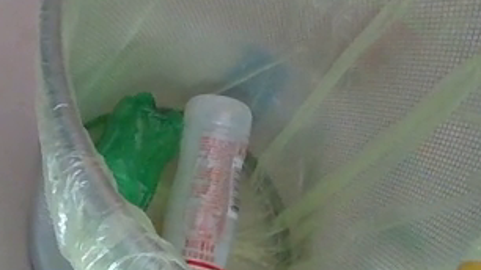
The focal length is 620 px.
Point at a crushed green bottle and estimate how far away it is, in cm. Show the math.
Pixel: (139, 137)
Edges: (93, 120), (167, 164)
Size in pixels = √((167 − 93)² + (164 − 120)²) = 86 px
Real size ≈ 7.0 cm
Distance from the camera = focal length × real size ÷ size in pixels = 620 × 7.0 ÷ 86 = 50.5 cm
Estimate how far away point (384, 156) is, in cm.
41.0
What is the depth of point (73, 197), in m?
0.212
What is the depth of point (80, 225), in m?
0.210
